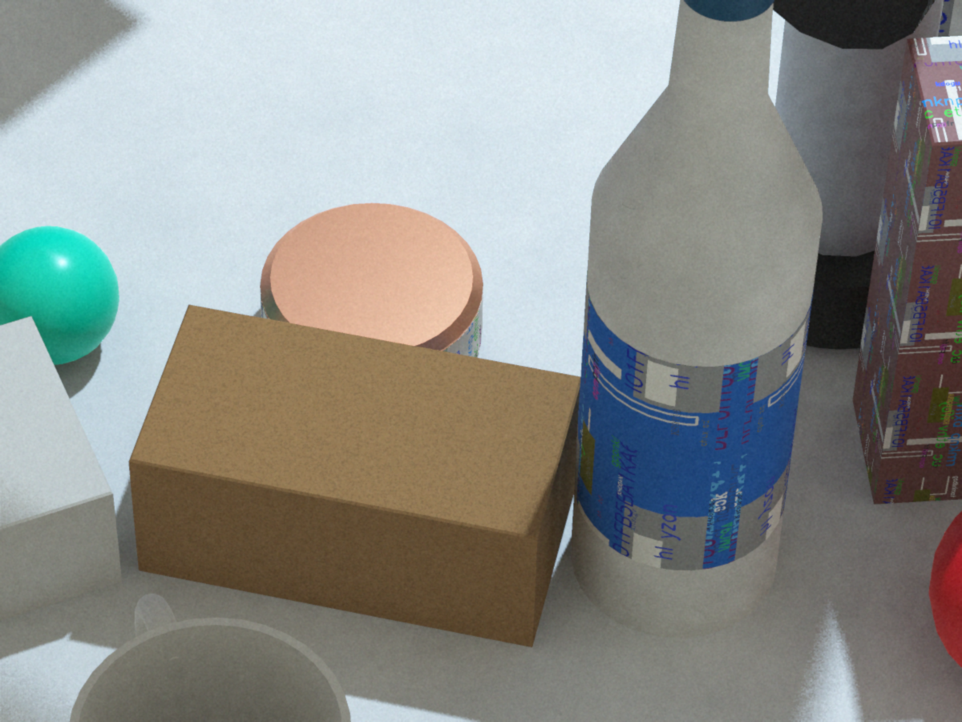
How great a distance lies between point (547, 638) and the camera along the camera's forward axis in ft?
4.150

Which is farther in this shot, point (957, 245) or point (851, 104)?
point (851, 104)

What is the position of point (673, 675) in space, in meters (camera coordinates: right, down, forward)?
(0.069, 0.112, 1.255)

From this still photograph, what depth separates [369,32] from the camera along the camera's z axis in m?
1.469

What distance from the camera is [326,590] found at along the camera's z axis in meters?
1.264

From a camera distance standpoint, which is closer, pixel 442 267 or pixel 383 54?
pixel 442 267

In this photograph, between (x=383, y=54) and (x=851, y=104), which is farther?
(x=383, y=54)

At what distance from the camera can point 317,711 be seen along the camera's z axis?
3.792 ft

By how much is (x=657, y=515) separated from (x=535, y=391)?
73mm

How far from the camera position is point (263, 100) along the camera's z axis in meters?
1.441

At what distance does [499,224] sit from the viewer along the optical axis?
139.8 cm

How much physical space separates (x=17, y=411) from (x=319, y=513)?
120 mm

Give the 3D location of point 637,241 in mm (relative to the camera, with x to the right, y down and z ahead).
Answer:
(50, -38, 1127)

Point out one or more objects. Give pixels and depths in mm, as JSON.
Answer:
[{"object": "box", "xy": [356, 474], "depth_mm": 1230}, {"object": "can", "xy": [377, 277], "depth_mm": 1331}]

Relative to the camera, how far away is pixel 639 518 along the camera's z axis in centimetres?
122.0

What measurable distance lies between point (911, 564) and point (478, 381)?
0.576ft

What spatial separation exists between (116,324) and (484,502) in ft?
0.682

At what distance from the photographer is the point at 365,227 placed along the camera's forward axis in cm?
134.8
